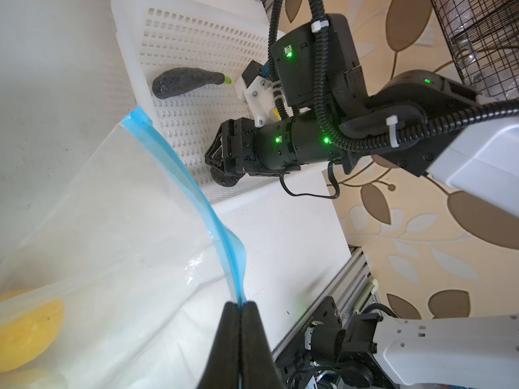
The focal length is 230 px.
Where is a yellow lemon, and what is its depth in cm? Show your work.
Location: (20, 340)
Edges: (12, 321), (32, 360)
Span in pixels = √((32 − 12)² + (360 − 321)²) = 44 px
Real span ≈ 3.4 cm
Depth = focal length × real span / span in pixels = 230 × 3.4 / 44 = 17.8 cm
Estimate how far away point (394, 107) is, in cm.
16.3
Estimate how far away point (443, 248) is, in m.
0.514
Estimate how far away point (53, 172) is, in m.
0.255
